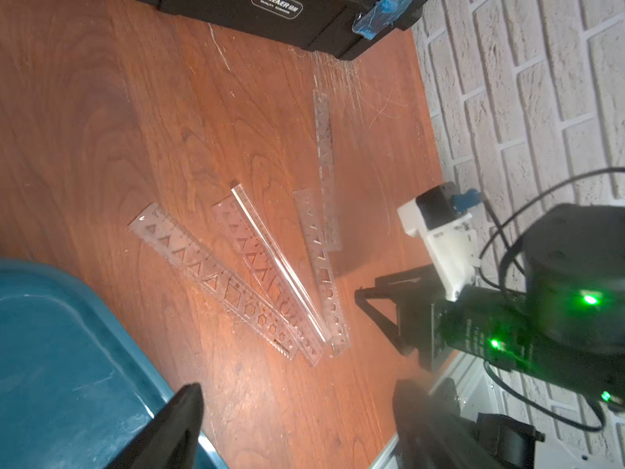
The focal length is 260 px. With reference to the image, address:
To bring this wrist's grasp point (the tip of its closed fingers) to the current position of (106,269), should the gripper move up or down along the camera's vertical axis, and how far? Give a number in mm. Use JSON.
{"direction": "up", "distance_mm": 27}

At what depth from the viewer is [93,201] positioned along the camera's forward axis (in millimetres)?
196

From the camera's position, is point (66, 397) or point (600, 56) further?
point (600, 56)

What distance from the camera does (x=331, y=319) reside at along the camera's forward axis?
33.6 centimetres

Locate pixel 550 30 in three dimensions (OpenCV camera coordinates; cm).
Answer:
(40.0, -32.1, 46.7)

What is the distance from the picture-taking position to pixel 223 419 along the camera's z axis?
23.8cm

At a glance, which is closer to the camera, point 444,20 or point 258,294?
point 258,294

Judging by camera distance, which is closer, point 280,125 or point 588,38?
point 280,125

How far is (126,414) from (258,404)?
11.7 cm

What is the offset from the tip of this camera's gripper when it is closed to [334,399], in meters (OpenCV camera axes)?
(0.032, 0.141, 0.233)

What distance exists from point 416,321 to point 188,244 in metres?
0.228

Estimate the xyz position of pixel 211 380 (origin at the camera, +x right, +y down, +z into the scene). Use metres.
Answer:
(-0.093, 0.126, 0.235)

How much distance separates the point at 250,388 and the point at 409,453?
21.2cm

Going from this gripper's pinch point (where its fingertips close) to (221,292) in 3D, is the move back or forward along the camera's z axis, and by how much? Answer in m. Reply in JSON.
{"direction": "forward", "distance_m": 0.157}

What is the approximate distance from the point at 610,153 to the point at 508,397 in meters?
0.512

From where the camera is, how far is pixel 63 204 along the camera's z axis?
18.5 cm

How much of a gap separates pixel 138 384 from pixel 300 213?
0.725 feet

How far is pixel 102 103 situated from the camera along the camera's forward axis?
0.208 m

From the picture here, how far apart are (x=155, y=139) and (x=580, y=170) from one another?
653 millimetres

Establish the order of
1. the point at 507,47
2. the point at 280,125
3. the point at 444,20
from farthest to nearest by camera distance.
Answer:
the point at 444,20 > the point at 507,47 > the point at 280,125

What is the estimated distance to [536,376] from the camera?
0.691ft

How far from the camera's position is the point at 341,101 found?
404mm

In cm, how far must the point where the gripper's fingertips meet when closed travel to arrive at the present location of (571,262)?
16.9

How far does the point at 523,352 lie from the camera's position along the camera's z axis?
0.211m

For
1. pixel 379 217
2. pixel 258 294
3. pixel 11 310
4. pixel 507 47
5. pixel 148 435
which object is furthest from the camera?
pixel 507 47

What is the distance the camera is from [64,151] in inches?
7.42

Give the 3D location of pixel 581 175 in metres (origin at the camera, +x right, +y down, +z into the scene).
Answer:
(0.463, -0.095, 0.477)
